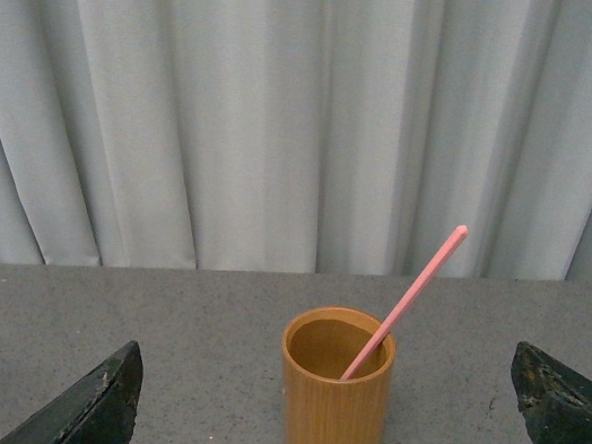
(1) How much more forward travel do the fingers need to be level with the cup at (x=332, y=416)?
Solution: 5.4 inches
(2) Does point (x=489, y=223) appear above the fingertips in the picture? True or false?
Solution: true
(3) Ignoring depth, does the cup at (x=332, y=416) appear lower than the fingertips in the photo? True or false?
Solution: true
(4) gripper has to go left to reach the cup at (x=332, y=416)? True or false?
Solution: false
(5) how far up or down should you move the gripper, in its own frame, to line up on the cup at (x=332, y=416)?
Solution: down by 7.3 inches
